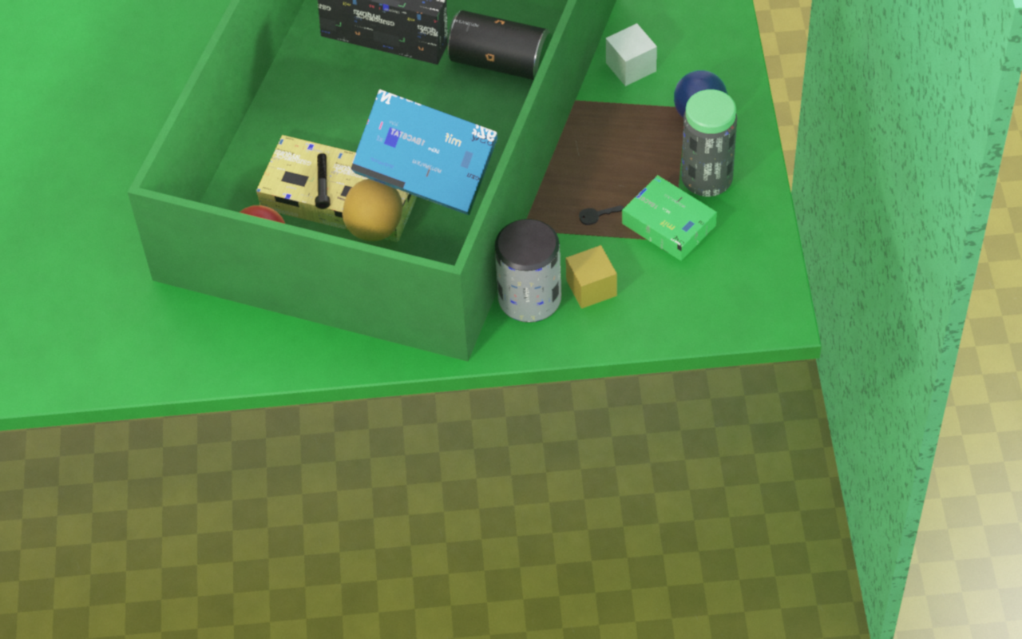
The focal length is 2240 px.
Depth reading at the can located at (528, 270)?
Answer:
about 2.53m
Is the key located at (595, 215) more than 4m from where the picture was taken?
Answer:
nope
The bolt located at (322, 176) further away than the spot at pixel (759, 573)?
Answer:
nope
So how far away from us is the cube located at (631, 54) in this picture?
Answer:
about 2.80m
Who's farther from the camera here, the spot at pixel (701, 177) or the spot at pixel (465, 397)?
Answer:
the spot at pixel (465, 397)
How far is the key located at (595, 215) away from the bolt located at (322, 176)?
Answer:
about 0.33m
Camera-to-spot at pixel (306, 282) range?
Answer:
about 2.57m
From this vantage point, how far off is the spot at pixel (309, 397)?
Answer:
about 2.59m
